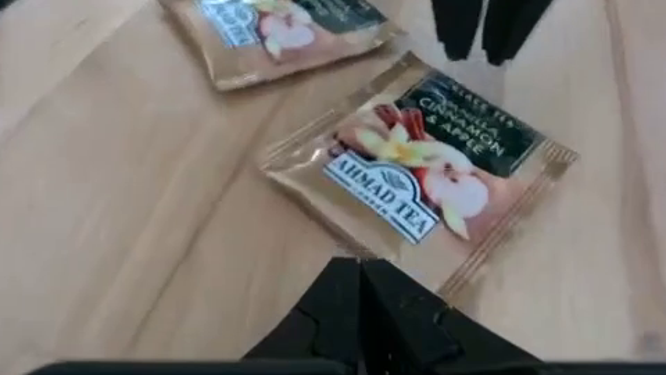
The camera sees the surface at (139, 331) at a depth of 9.7 centimeters.
The surface at (554, 304) and the surface at (211, 46) are 13.1 centimeters apart.
The surface at (594, 284) and the surface at (139, 331) sit about 11.3 centimeters from each other.
Of the two, the surface at (211, 46) and the surface at (594, 284), the one nearest the camera is the surface at (594, 284).
In camera coordinates, the surface at (554, 304) has a depth of 11.4 centimeters.
Relative to the camera, the surface at (312, 270) sits at a depth of 11.2 centimeters.
Of the surface at (613, 28) and the surface at (139, 2), the one in front from the camera's view is the surface at (139, 2).
